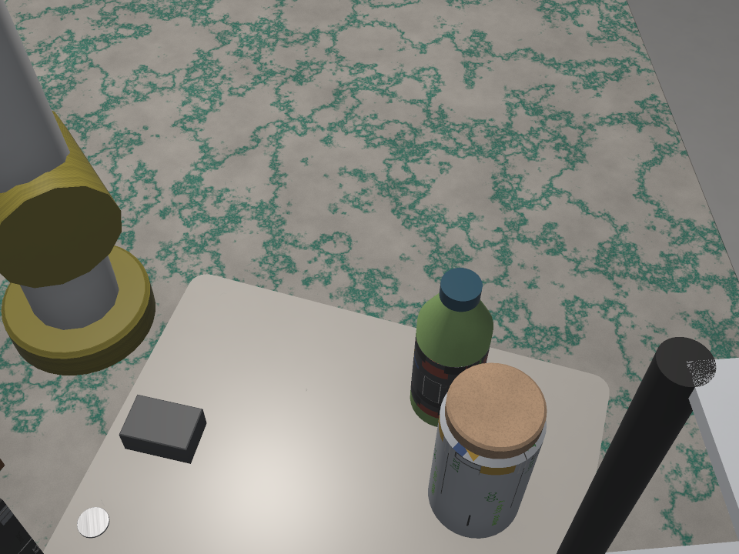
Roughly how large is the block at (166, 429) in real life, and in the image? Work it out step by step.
Real span ~ 6.1 cm
Edge pixels: (125, 420), (200, 437)
Apparent span = sqrt((200 - 125)**2 + (437 - 420)**2) = 77 px
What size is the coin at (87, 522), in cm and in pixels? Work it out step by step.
Real span ~ 2.4 cm
Edge pixels: (77, 522), (108, 522)
Apparent span = 108 - 77 = 31 px
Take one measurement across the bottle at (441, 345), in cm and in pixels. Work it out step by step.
Real span ~ 5.5 cm
Edge pixels: (415, 343), (488, 351)
Apparent span = sqrt((488 - 415)**2 + (351 - 343)**2) = 73 px
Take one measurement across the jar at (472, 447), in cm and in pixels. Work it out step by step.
Real span ~ 6.9 cm
Edge pixels: (435, 440), (536, 460)
Apparent span = sqrt((536 - 435)**2 + (460 - 440)**2) = 103 px
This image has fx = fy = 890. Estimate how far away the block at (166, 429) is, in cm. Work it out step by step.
Depth = focal length * real span / apparent span = 890 * 6.1 / 77 = 70.5 cm
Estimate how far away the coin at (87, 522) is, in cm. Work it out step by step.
Depth = focal length * real span / apparent span = 890 * 2.4 / 31 = 68.9 cm
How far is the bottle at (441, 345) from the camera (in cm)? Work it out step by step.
Depth = focal length * real span / apparent span = 890 * 5.5 / 73 = 67.1 cm
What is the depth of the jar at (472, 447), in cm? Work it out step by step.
Depth = focal length * real span / apparent span = 890 * 6.9 / 103 = 59.6 cm
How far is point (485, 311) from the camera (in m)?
0.660
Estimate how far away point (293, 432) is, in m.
0.740
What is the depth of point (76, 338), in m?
0.756
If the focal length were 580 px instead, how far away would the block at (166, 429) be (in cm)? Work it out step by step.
Depth = focal length * real span / apparent span = 580 * 6.1 / 77 = 45.9 cm
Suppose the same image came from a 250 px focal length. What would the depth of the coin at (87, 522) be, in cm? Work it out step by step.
Depth = focal length * real span / apparent span = 250 * 2.4 / 31 = 19.4 cm
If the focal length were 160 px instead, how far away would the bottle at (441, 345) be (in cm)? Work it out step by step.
Depth = focal length * real span / apparent span = 160 * 5.5 / 73 = 12.1 cm
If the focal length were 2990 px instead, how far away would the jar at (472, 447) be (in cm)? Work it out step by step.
Depth = focal length * real span / apparent span = 2990 * 6.9 / 103 = 200.3 cm
